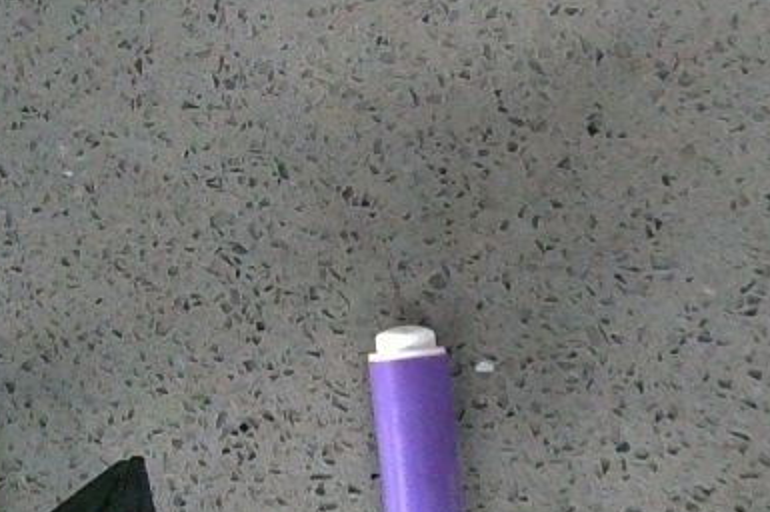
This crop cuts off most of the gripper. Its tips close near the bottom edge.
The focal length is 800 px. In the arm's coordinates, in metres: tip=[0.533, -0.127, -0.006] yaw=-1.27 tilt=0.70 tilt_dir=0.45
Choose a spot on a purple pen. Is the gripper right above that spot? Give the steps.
Purple pen: pixel (411, 373)
Where the gripper would land: (463, 482)
Error right in the picture ≈ -0.010 m
Error up in the picture ≈ 0.021 m
Picture right, in the arm's axes = (cos(yaw), sin(yaw)) = (cos(-1.27), sin(-1.27)) = (0.296, -0.955)
Picture up, in the arm's axes = (-sin(yaw), cos(yaw)) = (0.955, 0.296)
Move = error right * picture right + error up * picture up = -0.010 * (0.296, -0.955) + 0.021 * (0.955, 0.296) = (0.017, 0.016) m
Target = tip + move = (0.533, -0.127) + (0.017, 0.016) = (0.550, -0.111) m
Length of the move = sqrt(0.017^2 + 0.016^2) = 0.023 m
Lined up (within 0.02 m)? 0.023 >= 0.02, so no
